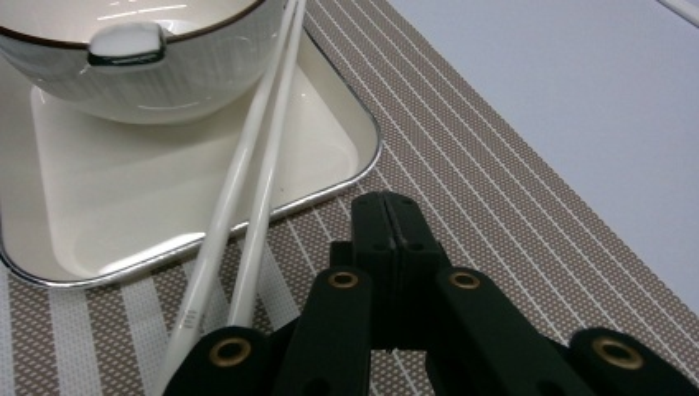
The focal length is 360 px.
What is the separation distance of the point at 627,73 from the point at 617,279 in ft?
0.57

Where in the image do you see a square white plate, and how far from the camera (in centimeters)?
[147,205], 15.4 centimeters

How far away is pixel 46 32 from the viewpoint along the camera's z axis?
151mm

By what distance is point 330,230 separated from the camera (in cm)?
16.0

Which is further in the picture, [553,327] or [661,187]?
[661,187]

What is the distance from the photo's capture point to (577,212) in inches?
7.11

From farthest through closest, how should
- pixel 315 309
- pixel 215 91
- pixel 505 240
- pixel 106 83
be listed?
1. pixel 505 240
2. pixel 215 91
3. pixel 106 83
4. pixel 315 309

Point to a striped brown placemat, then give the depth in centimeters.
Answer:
[495,197], 17.9 centimeters

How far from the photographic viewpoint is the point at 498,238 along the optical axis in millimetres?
167

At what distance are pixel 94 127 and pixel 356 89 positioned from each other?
13.7 cm

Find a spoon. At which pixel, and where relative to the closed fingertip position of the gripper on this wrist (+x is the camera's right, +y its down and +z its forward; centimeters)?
(124, 43), offset (-6.6, -4.6, -2.4)

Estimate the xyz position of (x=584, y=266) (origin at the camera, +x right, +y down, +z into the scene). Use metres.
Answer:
(0.108, 0.031, 0.164)

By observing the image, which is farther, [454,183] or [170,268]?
[454,183]

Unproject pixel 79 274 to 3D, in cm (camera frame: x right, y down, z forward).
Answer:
(-10.2, 2.9, 13.4)

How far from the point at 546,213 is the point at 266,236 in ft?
0.45

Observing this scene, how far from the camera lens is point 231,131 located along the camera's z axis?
0.18 metres

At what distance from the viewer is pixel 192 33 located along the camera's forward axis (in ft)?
0.38

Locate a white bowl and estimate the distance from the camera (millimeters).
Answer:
(190,73), 126 millimeters

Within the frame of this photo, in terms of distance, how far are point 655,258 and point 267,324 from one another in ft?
0.60

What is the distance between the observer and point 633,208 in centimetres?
18.8

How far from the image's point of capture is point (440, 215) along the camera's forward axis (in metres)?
0.17
